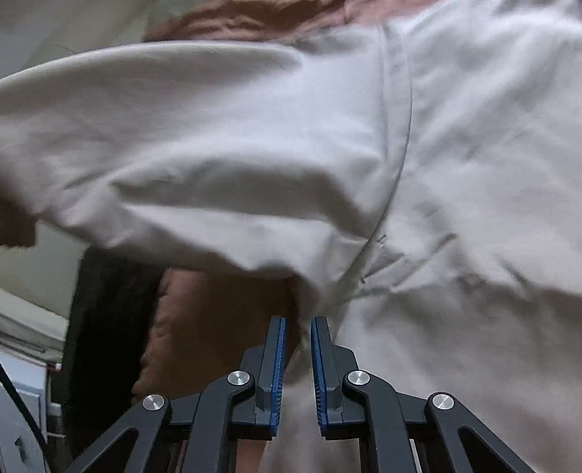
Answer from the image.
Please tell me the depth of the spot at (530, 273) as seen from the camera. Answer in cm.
10.6 centimetres.
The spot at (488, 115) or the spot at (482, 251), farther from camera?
The spot at (488, 115).
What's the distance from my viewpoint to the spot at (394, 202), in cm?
17.0 centimetres.
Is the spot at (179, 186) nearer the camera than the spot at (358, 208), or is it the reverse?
The spot at (179, 186).
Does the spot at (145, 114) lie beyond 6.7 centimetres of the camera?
Yes.
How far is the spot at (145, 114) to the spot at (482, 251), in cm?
20.1 centimetres.
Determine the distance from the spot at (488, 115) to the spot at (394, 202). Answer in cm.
10.4 centimetres.
